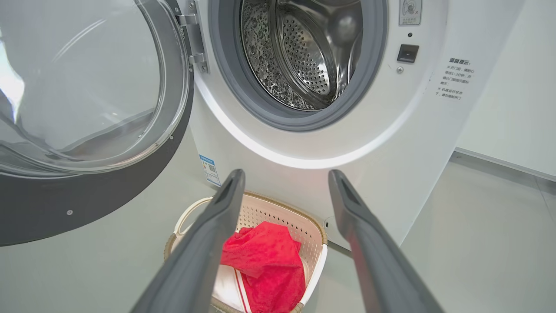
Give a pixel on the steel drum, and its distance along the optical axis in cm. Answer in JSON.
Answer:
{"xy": [304, 52], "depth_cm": 68.7}

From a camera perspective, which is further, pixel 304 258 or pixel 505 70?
pixel 505 70

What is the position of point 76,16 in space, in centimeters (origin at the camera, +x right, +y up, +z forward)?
(-25.4, 17.7, 25.2)

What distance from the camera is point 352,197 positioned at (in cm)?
8.6

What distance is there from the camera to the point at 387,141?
316mm

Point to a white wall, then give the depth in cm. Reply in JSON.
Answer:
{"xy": [499, 108], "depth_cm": 64.3}

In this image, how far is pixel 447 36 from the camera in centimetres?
22.2

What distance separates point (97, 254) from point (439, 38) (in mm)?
799

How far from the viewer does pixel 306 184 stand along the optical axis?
0.456 m

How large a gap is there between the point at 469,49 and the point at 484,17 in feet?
0.102

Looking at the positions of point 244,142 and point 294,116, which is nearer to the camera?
point 294,116

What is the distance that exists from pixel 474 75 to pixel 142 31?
46.5cm

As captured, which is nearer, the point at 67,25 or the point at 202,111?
the point at 67,25

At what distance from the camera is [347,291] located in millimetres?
451

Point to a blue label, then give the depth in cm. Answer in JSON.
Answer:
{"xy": [210, 169], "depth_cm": 64.4}

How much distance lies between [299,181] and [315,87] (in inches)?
15.81

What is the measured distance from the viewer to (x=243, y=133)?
0.506 meters

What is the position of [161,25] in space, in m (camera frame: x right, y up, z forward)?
(-0.201, 0.228, 0.361)

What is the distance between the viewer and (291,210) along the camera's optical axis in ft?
1.523

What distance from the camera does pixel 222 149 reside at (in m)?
0.555
